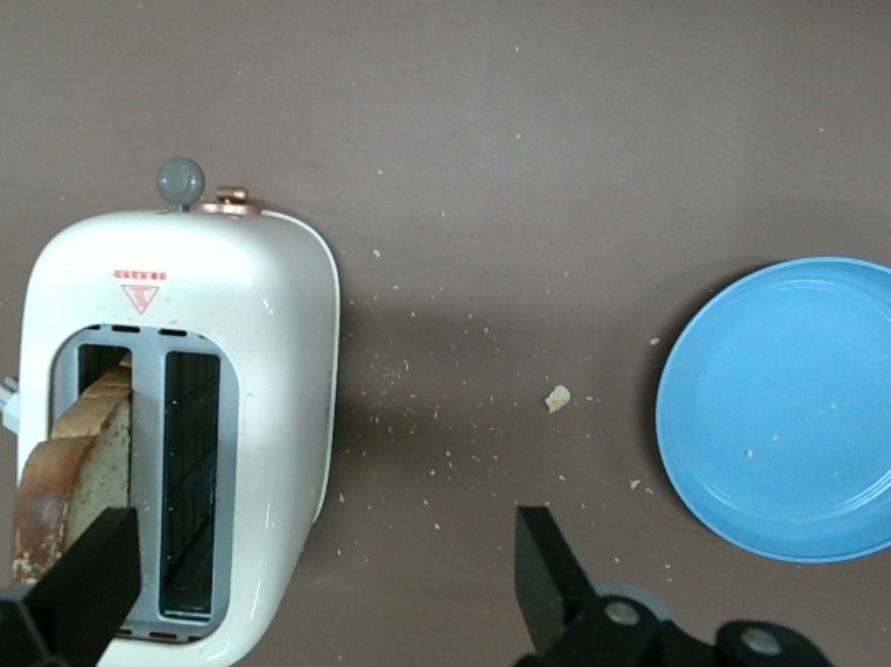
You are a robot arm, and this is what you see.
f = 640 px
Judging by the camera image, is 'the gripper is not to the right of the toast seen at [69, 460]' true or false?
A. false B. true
A
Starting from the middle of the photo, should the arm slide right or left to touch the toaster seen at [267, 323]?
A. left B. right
A
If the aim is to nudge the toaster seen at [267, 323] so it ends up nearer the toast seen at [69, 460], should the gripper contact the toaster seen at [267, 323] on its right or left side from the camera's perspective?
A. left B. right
B
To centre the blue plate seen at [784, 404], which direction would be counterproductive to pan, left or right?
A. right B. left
B
